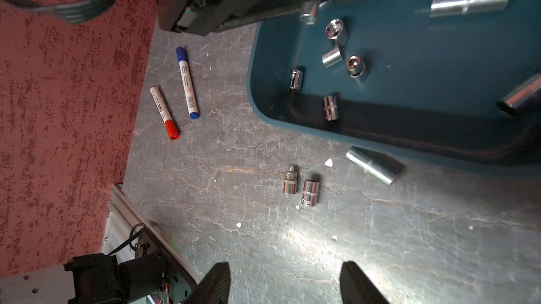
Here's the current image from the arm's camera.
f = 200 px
> how much further does the gripper need to advance to be level with the red marker near (171, 128)
Roughly is fine. Spell it out.
thirty-one centimetres
> how much further does the gripper need to advance to be level with the blue marker near (181, 53)
Roughly is fine. Spell it out.
thirty-seven centimetres
> Is the blue marker near (181, 53) located on the left relative to the gripper in this image?
yep
> How far do I need to slide sideways to line up with the red marker near (171, 128)? Roughly is fine. Spell it out.
left twenty-one centimetres
